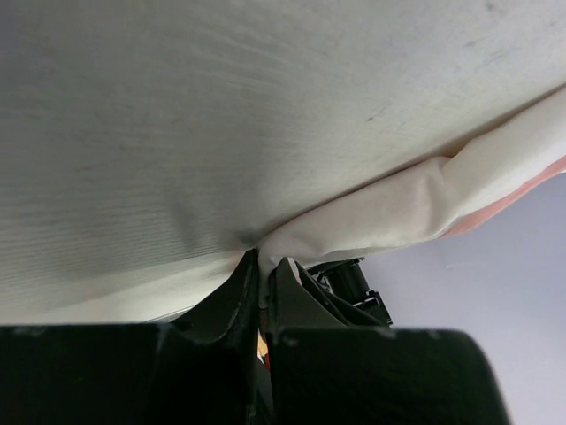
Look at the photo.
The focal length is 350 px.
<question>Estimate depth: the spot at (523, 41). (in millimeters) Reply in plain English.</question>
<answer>The z-distance from the camera to the spot at (523, 41) is 65 millimeters.</answer>
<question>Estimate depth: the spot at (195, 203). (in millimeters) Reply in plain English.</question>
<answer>The z-distance from the camera to the spot at (195, 203) is 77 millimeters.</answer>
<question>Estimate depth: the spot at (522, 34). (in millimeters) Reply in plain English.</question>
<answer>The z-distance from the camera to the spot at (522, 34) is 62 millimeters.</answer>
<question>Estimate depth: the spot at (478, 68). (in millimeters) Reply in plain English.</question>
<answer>The z-distance from the camera to the spot at (478, 68) is 69 millimeters.</answer>
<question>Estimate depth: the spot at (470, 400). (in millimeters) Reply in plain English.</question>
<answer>The z-distance from the camera to the spot at (470, 400) is 29 millimeters.</answer>
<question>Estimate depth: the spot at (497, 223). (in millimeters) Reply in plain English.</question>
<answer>The z-distance from the camera to the spot at (497, 223) is 708 millimeters.</answer>
